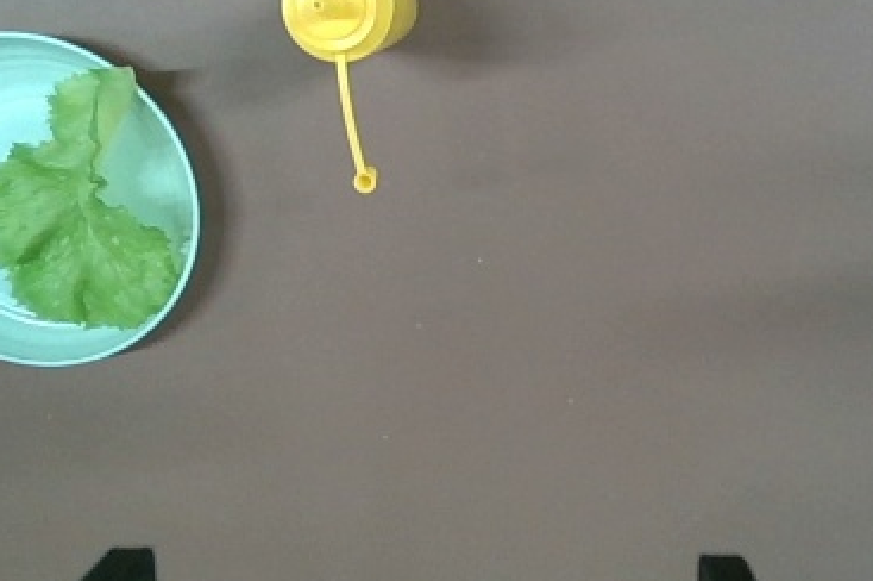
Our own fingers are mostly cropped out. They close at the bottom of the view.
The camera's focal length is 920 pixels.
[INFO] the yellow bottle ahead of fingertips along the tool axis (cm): 23.3
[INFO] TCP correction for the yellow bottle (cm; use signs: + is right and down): -4.7, -13.1
